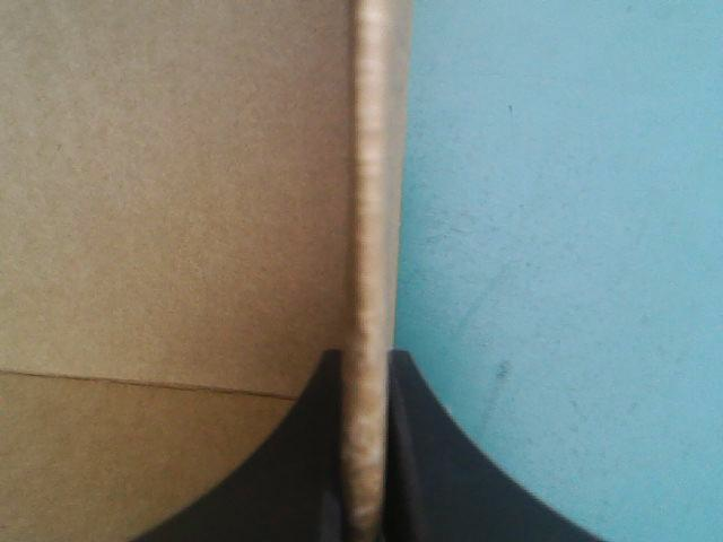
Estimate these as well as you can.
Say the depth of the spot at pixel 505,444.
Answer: 293 millimetres
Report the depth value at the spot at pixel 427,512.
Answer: 66 millimetres
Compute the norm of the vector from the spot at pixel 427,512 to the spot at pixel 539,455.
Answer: 253 millimetres
